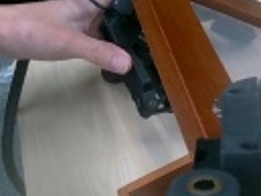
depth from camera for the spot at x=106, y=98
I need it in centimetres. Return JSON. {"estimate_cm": 45.9}
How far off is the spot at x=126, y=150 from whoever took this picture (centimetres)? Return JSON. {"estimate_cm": 40.6}
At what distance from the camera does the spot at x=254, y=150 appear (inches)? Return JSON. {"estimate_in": 3.1}
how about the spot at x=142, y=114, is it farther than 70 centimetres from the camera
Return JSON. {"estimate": false}
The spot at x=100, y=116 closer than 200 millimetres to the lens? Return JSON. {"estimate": false}
